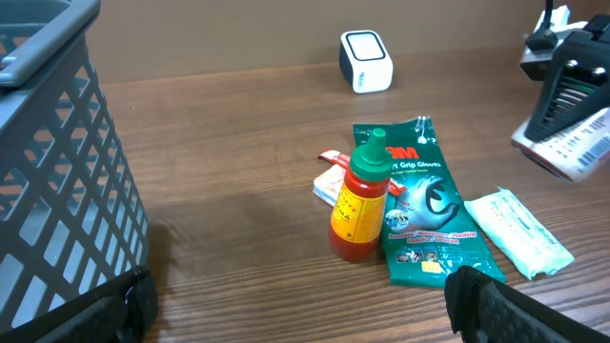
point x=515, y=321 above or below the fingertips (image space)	below
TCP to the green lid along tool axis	0.192 metres
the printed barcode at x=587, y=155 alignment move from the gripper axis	0.224 metres to the right; 0.023 metres down
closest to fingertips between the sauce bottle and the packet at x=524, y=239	the sauce bottle
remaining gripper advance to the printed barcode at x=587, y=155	0.154 metres
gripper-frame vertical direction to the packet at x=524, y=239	down
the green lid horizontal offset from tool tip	0.061 metres to the right
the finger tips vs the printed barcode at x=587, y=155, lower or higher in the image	lower
